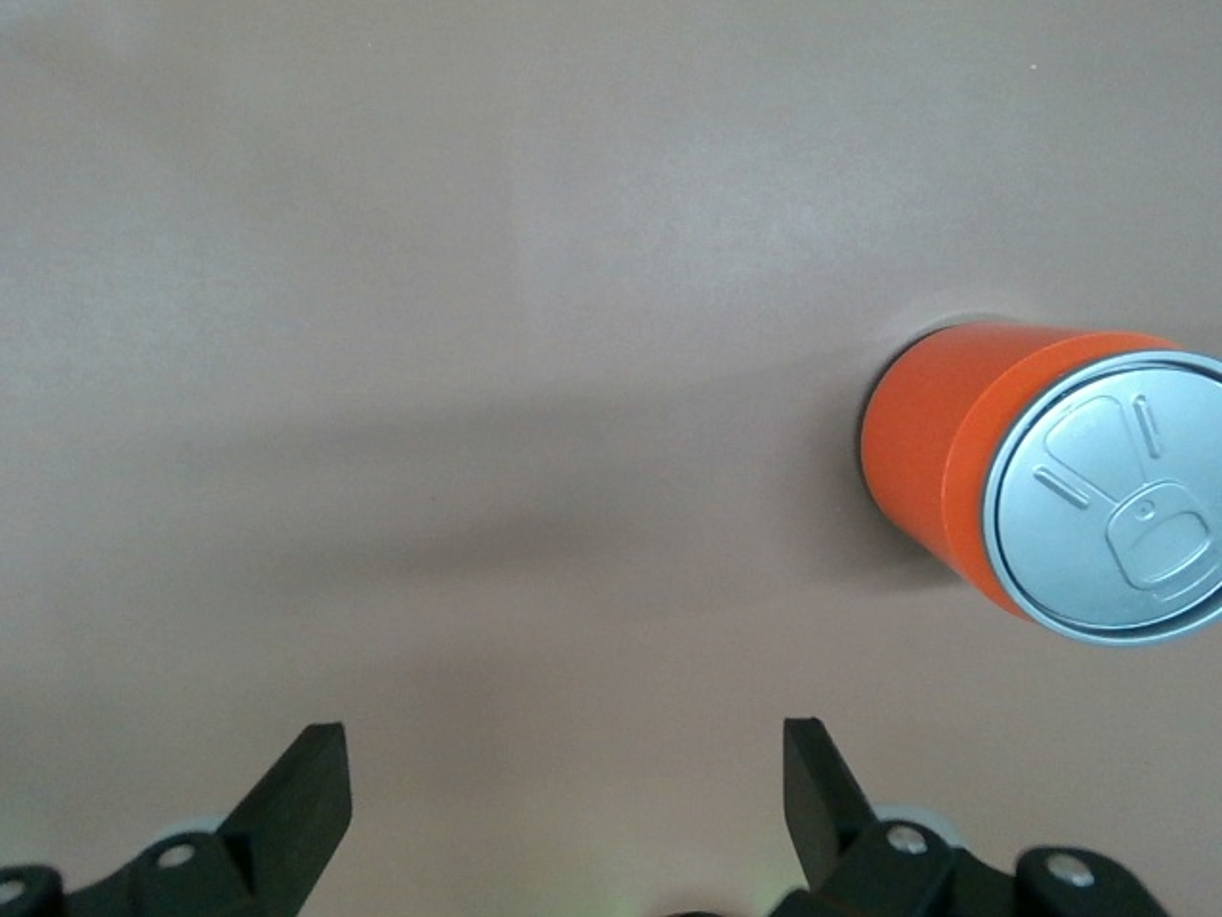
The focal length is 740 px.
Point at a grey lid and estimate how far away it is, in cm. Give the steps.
Position in the image: (1104, 478)
Opposite edges: (1102, 360), (1102, 642)
Size in pixels = 642 - 360 = 282 px
True size: about 16.0 cm
Depth = focal length * true size / size in pixels = 740 * 16.0 / 282 = 42.0 cm
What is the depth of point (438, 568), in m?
0.634
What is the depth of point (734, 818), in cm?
67.7
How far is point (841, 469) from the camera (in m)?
0.602
